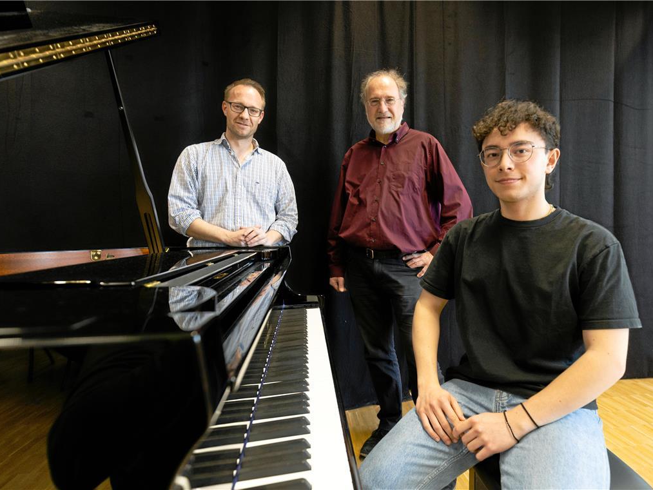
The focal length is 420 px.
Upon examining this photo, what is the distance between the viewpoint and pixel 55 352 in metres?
0.48

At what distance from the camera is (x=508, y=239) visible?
115 centimetres

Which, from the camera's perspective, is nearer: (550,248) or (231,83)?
(550,248)

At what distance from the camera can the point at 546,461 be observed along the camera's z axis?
91cm

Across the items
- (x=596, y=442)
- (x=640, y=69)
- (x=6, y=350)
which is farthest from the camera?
(x=640, y=69)

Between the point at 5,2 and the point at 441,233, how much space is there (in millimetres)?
1819

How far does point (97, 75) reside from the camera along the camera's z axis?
2.30 meters

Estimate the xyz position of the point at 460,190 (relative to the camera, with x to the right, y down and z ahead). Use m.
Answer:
(0.69, -0.28, 2.12)

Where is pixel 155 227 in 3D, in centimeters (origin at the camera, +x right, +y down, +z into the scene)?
(-67, -7, 167)

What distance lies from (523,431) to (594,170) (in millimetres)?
2373

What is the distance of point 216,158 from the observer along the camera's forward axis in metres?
2.12

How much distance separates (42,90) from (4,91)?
159 millimetres

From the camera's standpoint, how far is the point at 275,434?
670 mm

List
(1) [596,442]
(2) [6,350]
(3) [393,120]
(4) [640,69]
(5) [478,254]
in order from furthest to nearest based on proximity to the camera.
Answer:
1. (4) [640,69]
2. (3) [393,120]
3. (5) [478,254]
4. (1) [596,442]
5. (2) [6,350]

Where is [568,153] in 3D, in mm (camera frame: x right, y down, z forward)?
(1608, -611, 2728)

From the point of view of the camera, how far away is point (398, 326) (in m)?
2.12

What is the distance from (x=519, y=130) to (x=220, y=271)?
34.5 inches

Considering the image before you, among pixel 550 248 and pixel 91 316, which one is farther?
pixel 550 248

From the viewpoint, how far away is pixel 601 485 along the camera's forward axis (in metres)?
0.86

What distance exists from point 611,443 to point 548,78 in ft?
7.04

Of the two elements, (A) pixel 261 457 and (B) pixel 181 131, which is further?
(B) pixel 181 131

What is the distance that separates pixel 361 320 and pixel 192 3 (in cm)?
199

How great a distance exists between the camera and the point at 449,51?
2.55m
